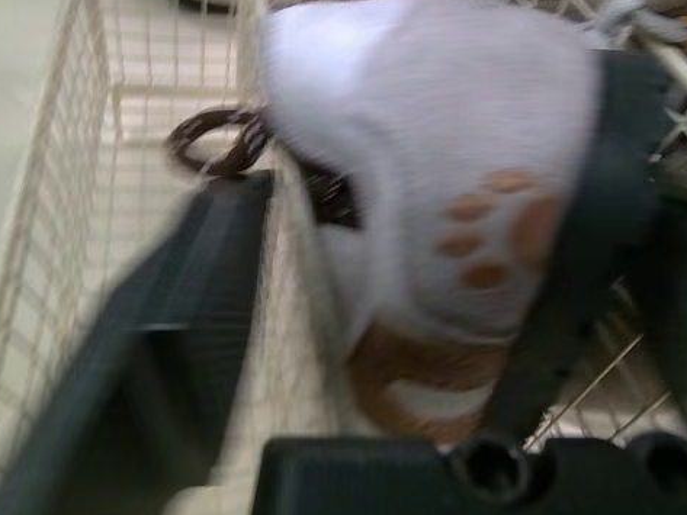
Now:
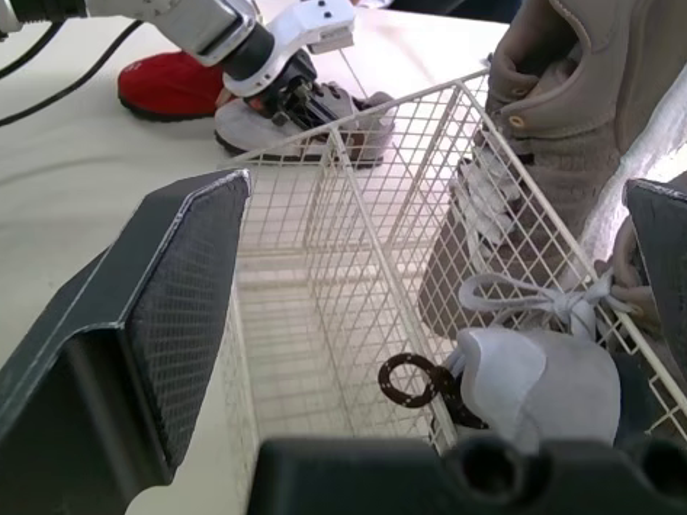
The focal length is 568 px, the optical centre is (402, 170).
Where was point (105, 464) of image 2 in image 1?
on the gripper
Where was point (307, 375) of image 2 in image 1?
hidden
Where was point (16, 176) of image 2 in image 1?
out of view
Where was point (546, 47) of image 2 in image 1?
out of view
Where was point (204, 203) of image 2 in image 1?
on the gripper
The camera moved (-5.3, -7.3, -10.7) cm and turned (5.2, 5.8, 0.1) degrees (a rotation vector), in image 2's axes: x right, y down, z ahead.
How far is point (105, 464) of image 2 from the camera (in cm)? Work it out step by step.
Match in image 1: it moves with the camera, so can't triangulate
Depth ~ 6.1 cm
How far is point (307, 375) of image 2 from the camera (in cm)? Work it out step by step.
Match in image 1: hidden, so can't triangulate
Depth ~ 35.8 cm
